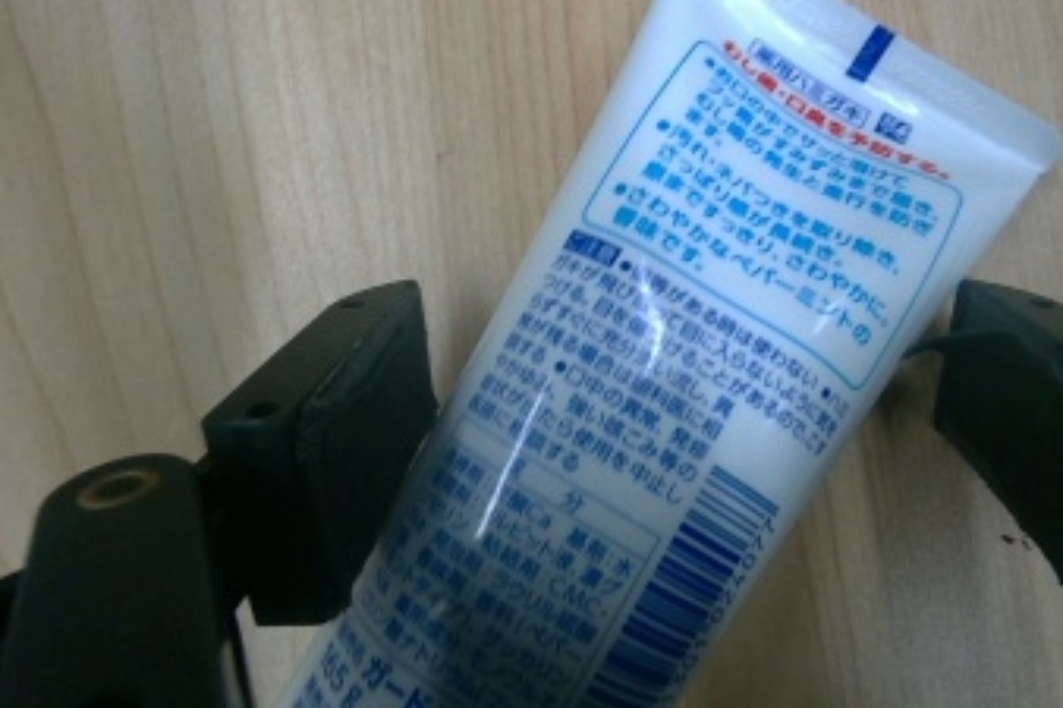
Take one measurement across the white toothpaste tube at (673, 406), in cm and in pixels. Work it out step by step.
Actual size ≈ 4.6 cm
Opposite edges: (499, 314), (816, 481)
Apparent size = √((816 - 499)² + (481 - 314)²) = 358 px
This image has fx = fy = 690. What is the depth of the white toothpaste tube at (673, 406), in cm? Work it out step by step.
Depth = focal length × actual size / apparent size = 690 × 4.6 / 358 = 8.9 cm
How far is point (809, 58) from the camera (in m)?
0.095
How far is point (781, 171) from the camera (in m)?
0.094
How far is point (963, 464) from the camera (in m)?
0.105
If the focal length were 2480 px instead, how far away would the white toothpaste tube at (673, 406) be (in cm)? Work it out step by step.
Depth = focal length × actual size / apparent size = 2480 × 4.6 / 358 = 31.9 cm
